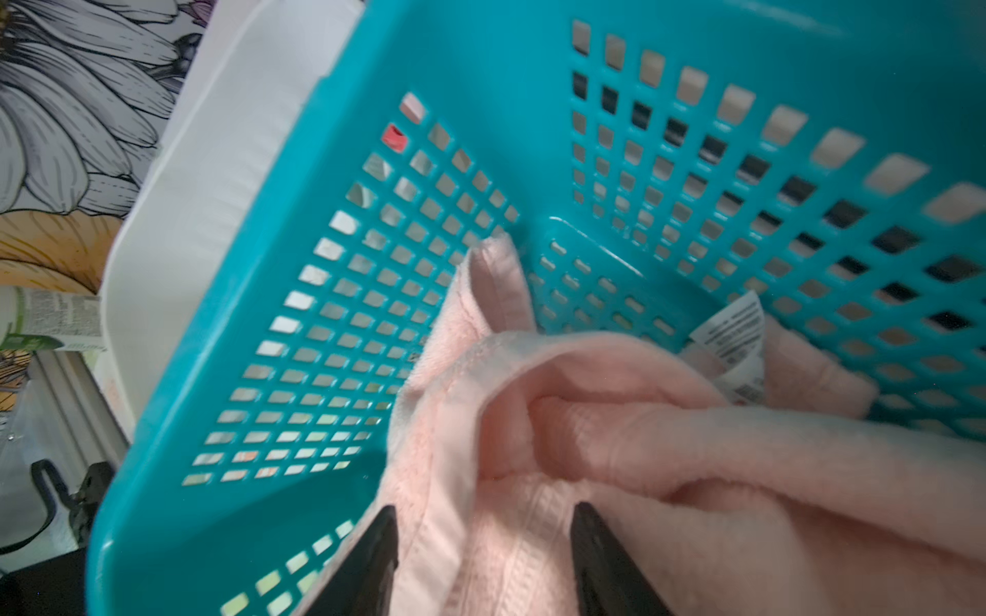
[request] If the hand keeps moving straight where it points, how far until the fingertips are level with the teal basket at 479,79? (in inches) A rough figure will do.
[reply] 3
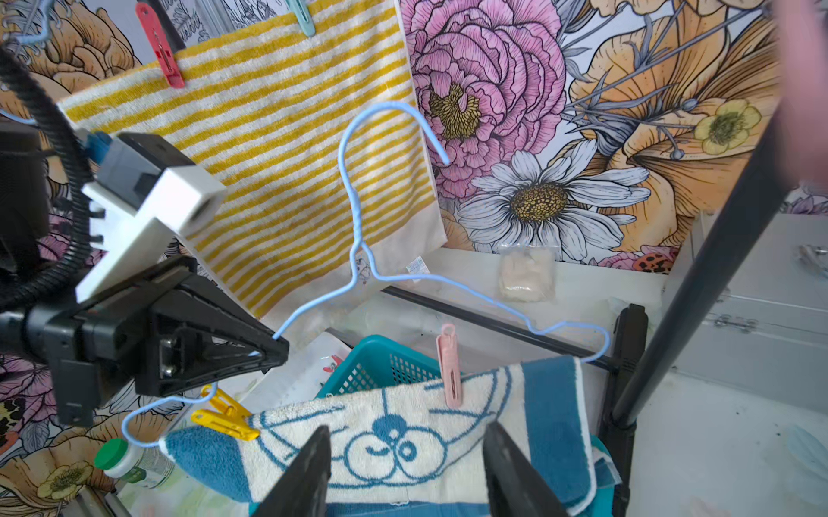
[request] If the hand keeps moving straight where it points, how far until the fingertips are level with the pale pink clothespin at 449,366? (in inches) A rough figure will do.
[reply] 5
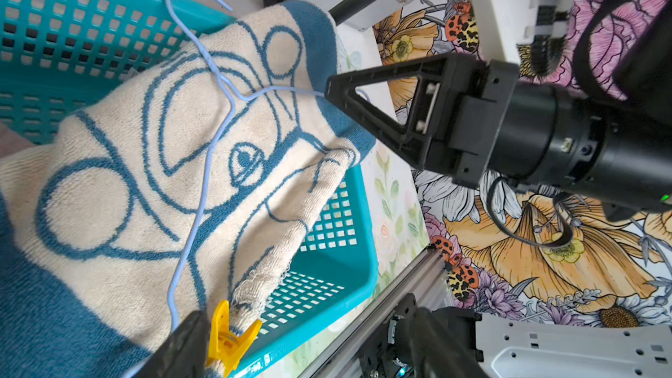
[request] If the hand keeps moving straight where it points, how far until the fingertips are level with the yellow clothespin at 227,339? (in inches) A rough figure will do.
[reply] 2
